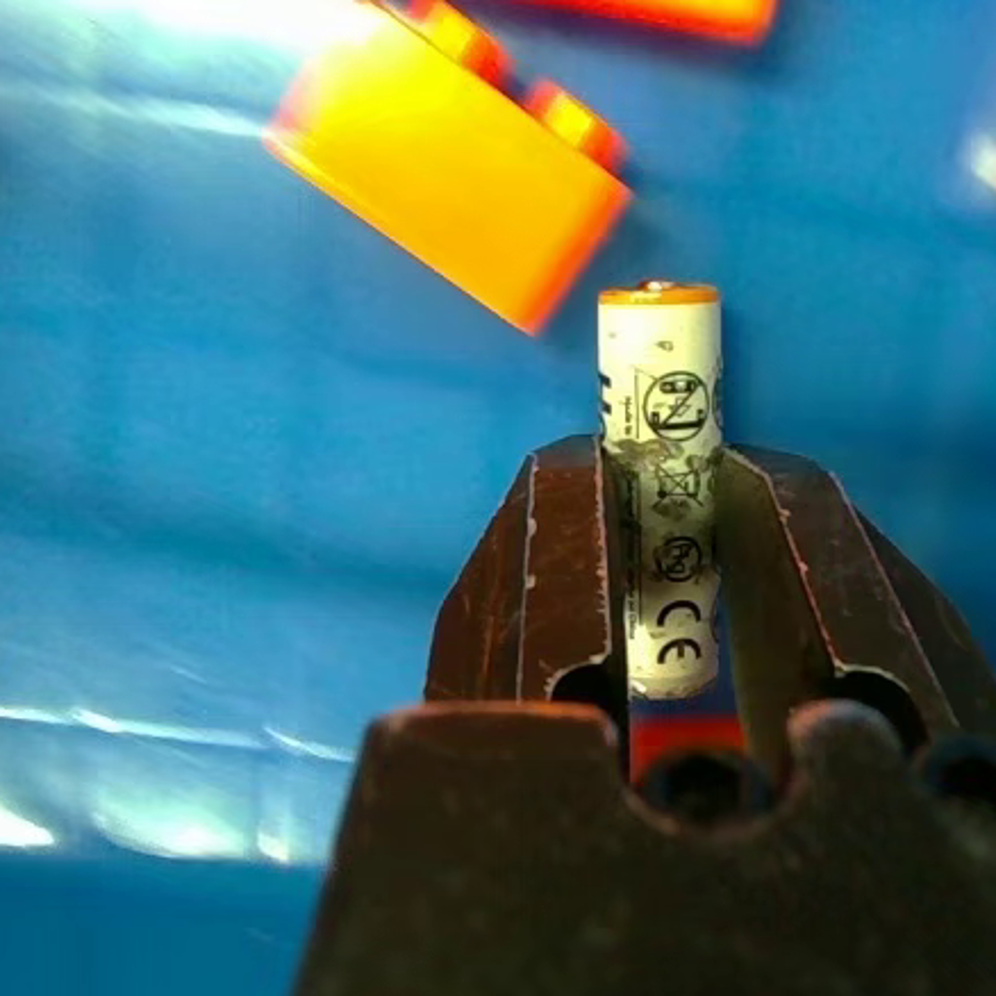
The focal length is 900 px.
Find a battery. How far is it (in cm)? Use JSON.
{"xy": [660, 328], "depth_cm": 10.7}
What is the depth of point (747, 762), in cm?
6.2
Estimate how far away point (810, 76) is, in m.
0.110
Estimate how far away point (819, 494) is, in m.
0.094
